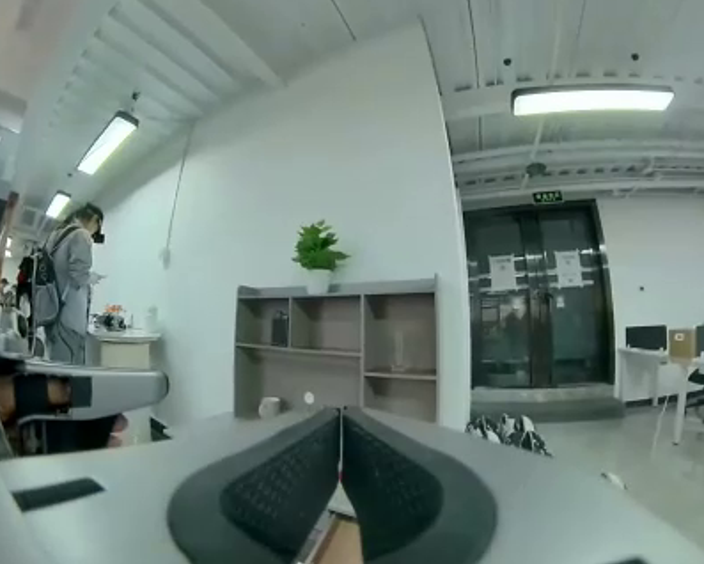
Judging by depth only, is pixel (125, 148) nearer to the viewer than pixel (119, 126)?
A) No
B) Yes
A
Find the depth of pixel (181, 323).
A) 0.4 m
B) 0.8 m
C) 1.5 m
C
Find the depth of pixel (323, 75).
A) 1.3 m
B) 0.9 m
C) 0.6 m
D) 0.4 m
A
